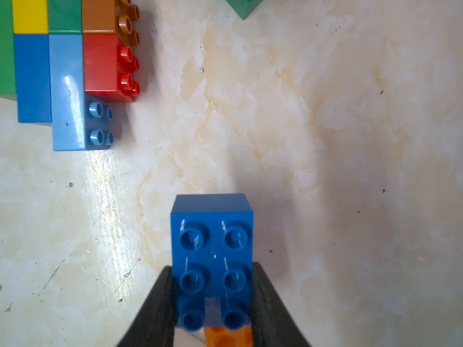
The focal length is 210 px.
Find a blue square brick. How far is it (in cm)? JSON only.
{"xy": [213, 220], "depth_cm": 8.4}
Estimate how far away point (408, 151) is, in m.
0.173
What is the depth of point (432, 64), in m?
0.173
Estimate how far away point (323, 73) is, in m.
0.166
